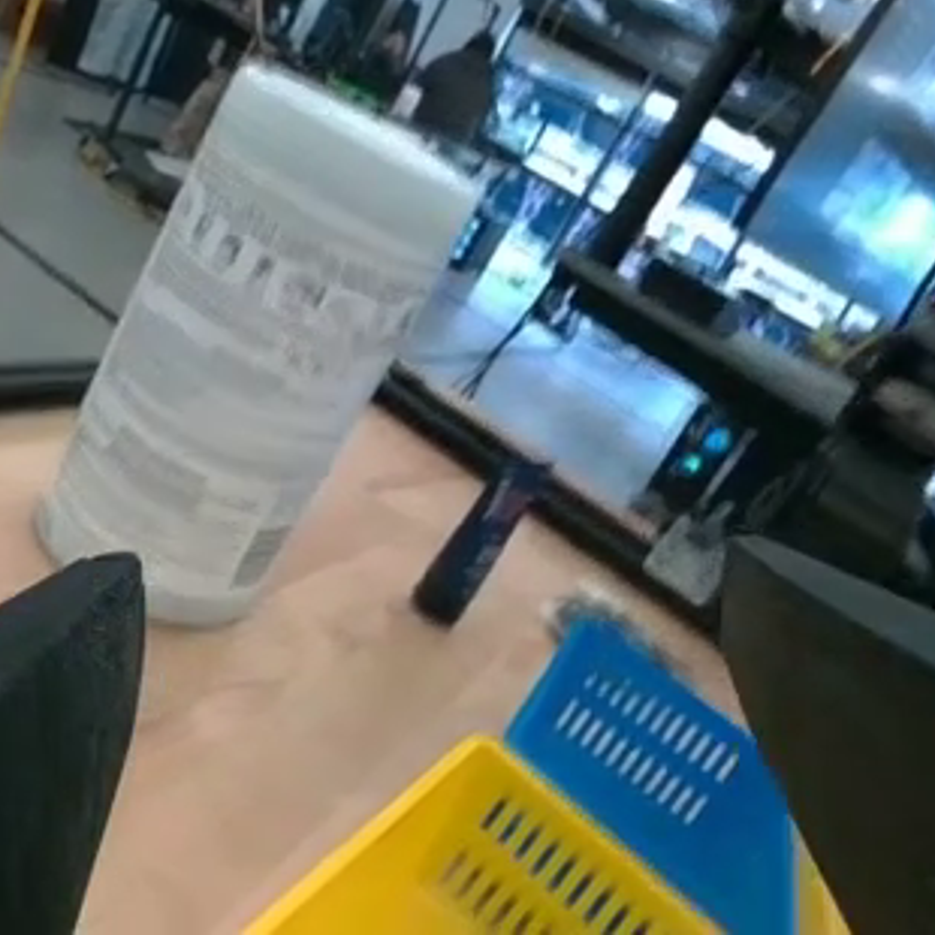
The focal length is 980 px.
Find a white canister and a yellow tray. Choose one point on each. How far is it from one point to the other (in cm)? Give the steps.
White canister: at (318, 215), depth ≈ 34.1 cm
Yellow tray: at (481, 858), depth ≈ 33.0 cm
Difference in the image plane ≈ 22.6 cm
Depth difference = 34.1 - 33.0 = 1.1 cm
Distance = sqrt(difference in the image plane^2 + depth difference^2) = sqrt(22.6^2 + 1.1^2) = 22.6 cm
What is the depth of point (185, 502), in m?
0.377
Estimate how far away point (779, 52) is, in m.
1.266
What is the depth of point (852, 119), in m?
1.118
